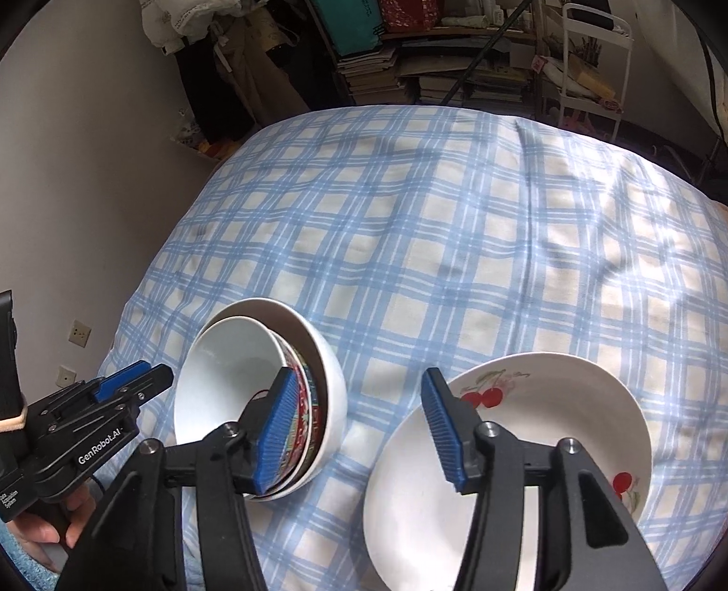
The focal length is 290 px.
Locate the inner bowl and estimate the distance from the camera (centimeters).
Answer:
(229, 378), 19.1 centimeters

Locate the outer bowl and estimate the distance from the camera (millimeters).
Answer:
(330, 387), 147 millimeters

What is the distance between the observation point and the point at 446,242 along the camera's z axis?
0.749 feet

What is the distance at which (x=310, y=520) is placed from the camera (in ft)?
0.554

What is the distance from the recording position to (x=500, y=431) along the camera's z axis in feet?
0.240

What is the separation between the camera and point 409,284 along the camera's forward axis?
0.220 m

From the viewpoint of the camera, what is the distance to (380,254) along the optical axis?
237 millimetres

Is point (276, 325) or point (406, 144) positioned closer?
point (276, 325)

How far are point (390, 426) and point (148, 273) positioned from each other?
0.443m

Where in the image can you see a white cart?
(590,60)

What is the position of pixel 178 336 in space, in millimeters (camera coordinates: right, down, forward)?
(-206, 45, 272)

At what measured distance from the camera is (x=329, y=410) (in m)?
0.143

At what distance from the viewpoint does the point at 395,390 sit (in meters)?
0.193

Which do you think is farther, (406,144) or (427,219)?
(406,144)

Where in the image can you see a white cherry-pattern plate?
(539, 411)

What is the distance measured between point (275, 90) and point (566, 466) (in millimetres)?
1146

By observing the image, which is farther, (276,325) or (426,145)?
(426,145)

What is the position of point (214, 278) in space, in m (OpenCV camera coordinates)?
(-0.168, -0.019, 0.296)

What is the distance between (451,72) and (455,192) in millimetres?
798

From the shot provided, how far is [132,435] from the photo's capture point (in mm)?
106

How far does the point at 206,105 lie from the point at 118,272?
0.722 meters
